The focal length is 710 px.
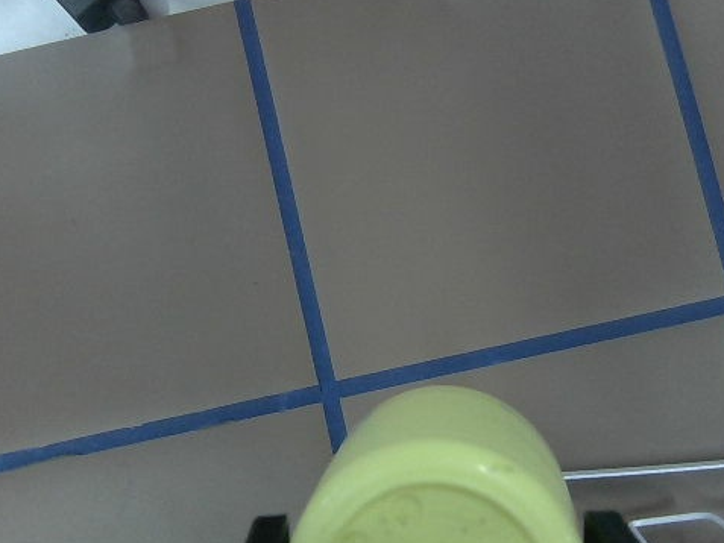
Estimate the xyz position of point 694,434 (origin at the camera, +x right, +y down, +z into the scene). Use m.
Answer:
(0.182, 0.089, 0.378)

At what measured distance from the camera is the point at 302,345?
39.9 centimetres

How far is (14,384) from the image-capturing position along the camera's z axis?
40.7 cm

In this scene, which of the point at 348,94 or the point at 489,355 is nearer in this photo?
the point at 489,355

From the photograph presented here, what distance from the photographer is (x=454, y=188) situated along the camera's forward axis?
0.405 meters

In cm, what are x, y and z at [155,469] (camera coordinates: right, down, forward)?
(-11.6, 11.1, 39.6)

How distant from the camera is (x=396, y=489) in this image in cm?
13.4

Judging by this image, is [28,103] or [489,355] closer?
[489,355]

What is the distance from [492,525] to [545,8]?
35.9 cm

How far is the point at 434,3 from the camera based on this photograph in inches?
16.54

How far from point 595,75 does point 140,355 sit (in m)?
0.307

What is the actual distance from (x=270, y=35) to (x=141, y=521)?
289 millimetres

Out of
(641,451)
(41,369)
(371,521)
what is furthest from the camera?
(41,369)

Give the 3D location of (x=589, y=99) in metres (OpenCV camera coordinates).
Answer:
(0.131, -0.099, 0.406)

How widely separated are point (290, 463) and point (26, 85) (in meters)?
0.272

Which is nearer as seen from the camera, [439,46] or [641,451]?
[641,451]

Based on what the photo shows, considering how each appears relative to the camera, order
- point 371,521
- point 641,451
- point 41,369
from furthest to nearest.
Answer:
point 41,369, point 641,451, point 371,521

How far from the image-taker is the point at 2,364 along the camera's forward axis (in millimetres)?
409

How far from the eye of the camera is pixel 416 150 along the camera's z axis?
40.9 cm

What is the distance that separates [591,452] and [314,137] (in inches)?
9.32

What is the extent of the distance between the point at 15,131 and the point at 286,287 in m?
0.187

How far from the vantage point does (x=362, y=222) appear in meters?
0.406

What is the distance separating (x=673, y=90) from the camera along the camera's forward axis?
1.325 ft
